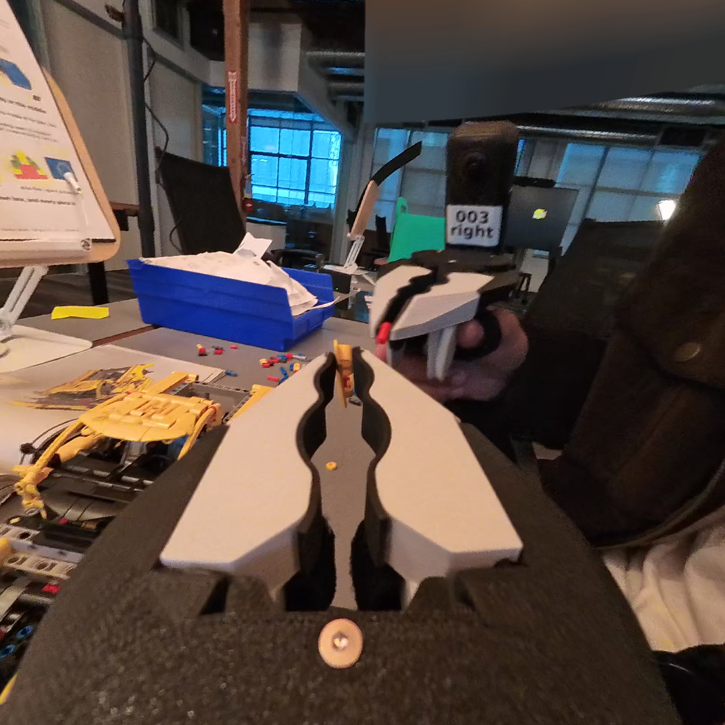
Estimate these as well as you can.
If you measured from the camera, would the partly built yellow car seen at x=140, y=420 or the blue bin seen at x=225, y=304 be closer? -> partly built yellow car
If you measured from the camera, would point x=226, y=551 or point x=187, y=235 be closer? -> point x=226, y=551
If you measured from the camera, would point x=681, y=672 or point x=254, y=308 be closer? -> point x=681, y=672
